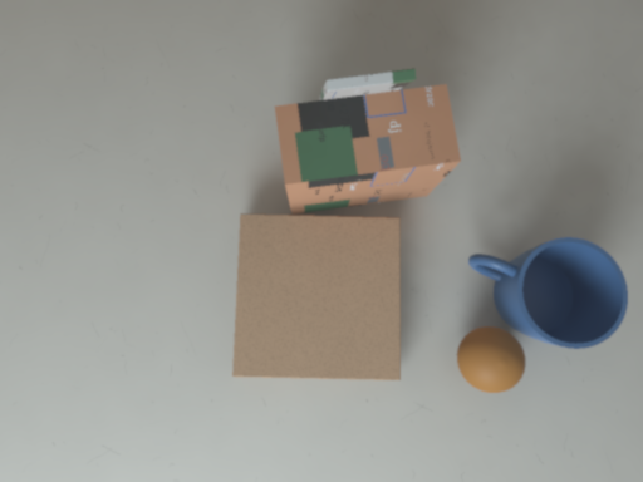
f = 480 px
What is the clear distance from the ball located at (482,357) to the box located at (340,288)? 5.1 cm.
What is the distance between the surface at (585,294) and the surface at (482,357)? 12.1 cm.
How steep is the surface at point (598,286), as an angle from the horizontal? 85 degrees.
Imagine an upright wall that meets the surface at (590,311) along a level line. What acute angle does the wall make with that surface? 6 degrees.
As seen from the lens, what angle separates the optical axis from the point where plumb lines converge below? 8 degrees.
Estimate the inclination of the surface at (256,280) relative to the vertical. 90 degrees.
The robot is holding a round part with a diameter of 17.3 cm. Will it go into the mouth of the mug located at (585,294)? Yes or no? No.
